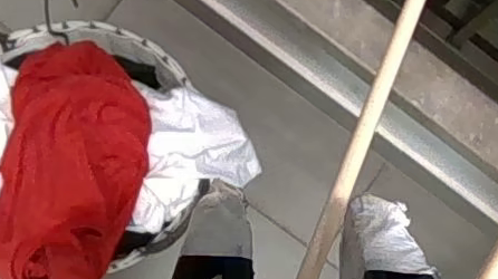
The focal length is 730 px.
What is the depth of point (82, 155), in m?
1.011
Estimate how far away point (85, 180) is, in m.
1.010
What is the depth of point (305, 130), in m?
1.474
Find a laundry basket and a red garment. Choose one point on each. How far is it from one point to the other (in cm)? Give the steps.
Laundry basket: at (144, 59), depth ≈ 110.8 cm
Red garment: at (75, 156), depth ≈ 100.9 cm
Offset across the image ≈ 18.0 cm
Depth offset = 110.8 - 100.9 = 9.9 cm
Straight-line distance = √(offset across the image² + depth offset²) = √(18.0² + 9.9²) = 20.5 cm
